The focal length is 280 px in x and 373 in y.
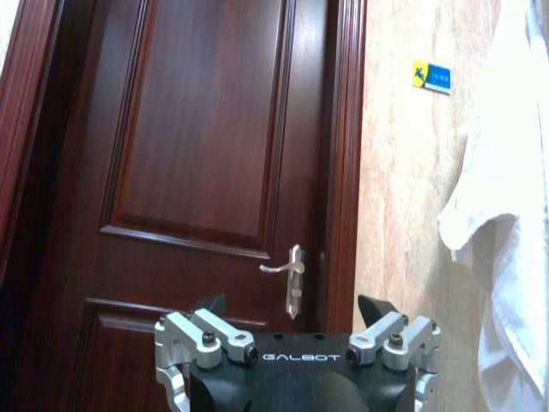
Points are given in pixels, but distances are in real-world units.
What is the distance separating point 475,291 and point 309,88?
622 millimetres

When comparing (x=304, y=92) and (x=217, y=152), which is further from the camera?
(x=304, y=92)

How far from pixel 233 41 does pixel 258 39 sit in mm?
75

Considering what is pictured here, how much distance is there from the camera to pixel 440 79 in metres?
0.811

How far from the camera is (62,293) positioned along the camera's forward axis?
2.157ft

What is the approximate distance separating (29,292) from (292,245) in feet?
2.056

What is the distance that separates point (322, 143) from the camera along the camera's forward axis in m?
0.808

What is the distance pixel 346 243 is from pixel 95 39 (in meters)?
0.778

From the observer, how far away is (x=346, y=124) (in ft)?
2.376

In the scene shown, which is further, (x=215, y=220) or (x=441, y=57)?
(x=441, y=57)

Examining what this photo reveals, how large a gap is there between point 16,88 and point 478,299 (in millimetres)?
1171

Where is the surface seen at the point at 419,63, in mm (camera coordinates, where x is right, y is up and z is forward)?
(404, 322, 806)

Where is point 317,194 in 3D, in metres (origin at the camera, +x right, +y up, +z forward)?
(0.105, 0.037, 0.788)

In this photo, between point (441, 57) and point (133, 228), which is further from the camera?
point (441, 57)

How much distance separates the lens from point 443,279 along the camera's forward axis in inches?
28.69

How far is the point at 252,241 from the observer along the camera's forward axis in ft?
2.473

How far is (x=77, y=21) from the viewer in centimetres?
70.0

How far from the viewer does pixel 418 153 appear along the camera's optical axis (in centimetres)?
76.6

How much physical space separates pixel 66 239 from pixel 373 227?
0.763 metres

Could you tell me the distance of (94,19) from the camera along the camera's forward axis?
74.9cm

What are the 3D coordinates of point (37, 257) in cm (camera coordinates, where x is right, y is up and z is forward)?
(-56.8, -8.0, 64.2)
